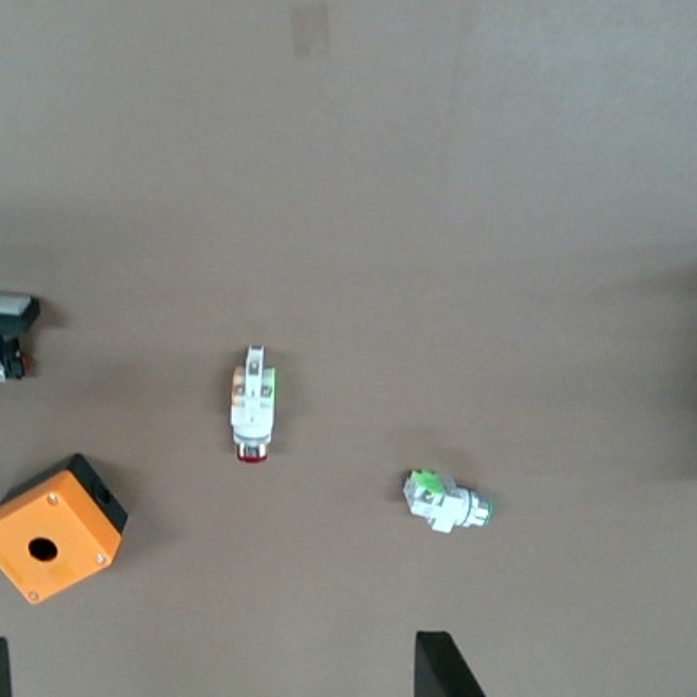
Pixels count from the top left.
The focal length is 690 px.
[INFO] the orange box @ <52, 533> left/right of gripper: Left.
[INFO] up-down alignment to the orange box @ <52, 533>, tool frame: 6.9 cm down.
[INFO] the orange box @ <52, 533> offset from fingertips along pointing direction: 32.4 cm.
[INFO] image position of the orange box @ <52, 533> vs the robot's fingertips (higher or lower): Higher.
